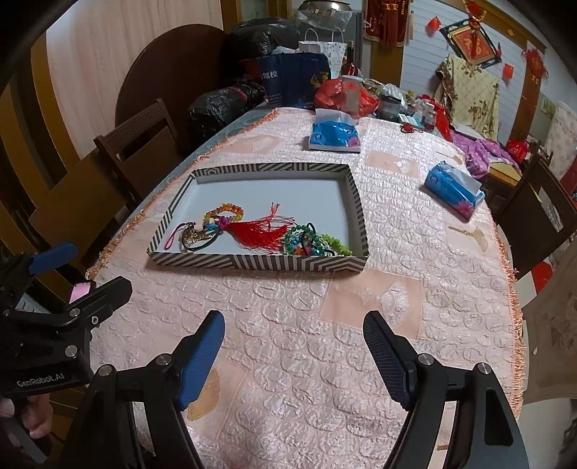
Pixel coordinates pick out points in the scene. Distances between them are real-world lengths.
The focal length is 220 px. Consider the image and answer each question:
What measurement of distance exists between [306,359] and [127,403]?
20.6cm

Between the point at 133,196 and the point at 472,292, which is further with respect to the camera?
the point at 133,196

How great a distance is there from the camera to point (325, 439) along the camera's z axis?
0.575ft

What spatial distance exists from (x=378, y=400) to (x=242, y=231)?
311 millimetres

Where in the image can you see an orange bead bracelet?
(227, 209)

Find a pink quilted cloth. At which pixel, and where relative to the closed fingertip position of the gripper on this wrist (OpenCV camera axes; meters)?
(325, 361), offset (0.039, 0.083, 0.103)

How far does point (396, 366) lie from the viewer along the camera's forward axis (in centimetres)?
7.3

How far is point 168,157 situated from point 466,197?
1063 mm

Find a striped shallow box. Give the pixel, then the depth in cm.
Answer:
(260, 262), 29.2 cm

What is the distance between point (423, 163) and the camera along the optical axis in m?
0.490

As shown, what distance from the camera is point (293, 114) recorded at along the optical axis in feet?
2.246

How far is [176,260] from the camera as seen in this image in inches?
12.02

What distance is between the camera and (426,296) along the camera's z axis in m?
0.269

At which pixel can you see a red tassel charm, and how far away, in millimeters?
(260, 231), 352 millimeters

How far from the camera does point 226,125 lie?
0.799 metres

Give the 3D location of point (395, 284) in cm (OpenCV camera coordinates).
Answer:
(14.7, 3.9, 28.4)

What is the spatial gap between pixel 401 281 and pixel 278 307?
0.572 ft

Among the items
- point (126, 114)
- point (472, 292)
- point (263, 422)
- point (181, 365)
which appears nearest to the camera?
point (181, 365)

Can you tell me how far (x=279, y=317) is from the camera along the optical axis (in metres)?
0.267

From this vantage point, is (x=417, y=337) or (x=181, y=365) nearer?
(x=181, y=365)

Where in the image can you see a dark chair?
(534, 213)

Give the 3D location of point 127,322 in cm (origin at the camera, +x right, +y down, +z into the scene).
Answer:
(-24.8, 10.0, 26.2)
